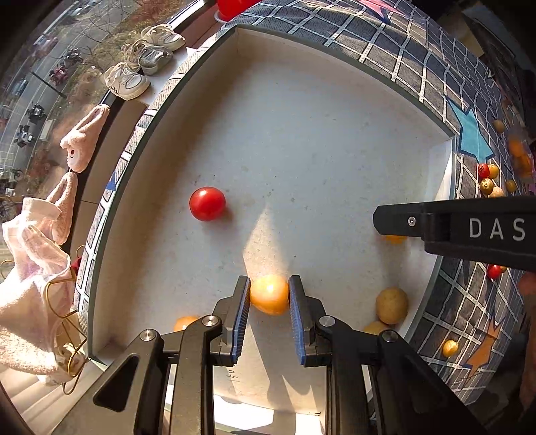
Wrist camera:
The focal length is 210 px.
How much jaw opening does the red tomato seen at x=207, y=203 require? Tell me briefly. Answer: For the red tomato seen at x=207, y=203, the width is 2.2cm.
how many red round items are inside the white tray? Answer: There is one red round item in the tray.
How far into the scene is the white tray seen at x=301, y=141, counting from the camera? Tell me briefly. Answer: Looking through the camera, the white tray seen at x=301, y=141 is about 13.6cm away.
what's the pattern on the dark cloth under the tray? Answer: light grid lines with colored stars
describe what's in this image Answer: A black gripper is closing on a small orange fruit in a white tray that also holds a red one and a few others, with a dark star-patterned cloth underneath and shoes and a pink fuzzy item off to the left.
